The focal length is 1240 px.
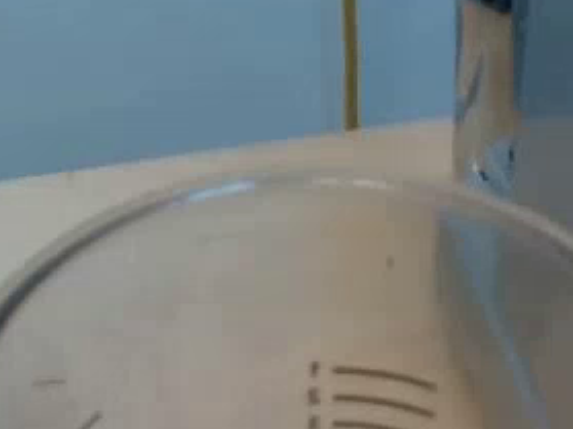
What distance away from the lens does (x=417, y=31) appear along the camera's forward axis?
102.0 centimetres

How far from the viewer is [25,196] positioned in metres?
0.52

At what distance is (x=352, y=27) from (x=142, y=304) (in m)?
0.91

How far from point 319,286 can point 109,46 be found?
88.8 cm

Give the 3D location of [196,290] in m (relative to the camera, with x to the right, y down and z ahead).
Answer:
(-0.008, 0.007, 0.107)

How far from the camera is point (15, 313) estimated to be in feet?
0.32

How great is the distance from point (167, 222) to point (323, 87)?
93.3cm

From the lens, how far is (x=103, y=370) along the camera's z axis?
0.11 meters

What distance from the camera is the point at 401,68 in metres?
1.03

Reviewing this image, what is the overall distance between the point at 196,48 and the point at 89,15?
0.09 m

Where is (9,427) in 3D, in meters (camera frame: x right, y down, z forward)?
(-0.022, 0.017, 0.097)

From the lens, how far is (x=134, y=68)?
3.240 feet

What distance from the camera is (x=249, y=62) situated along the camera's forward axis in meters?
1.00

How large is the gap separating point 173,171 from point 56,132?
501 millimetres

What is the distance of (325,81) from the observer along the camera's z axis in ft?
3.37

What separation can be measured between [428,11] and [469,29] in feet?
1.97

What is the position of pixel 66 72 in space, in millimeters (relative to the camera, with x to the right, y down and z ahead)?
(-172, -111, 979)

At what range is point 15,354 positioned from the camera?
9.8cm
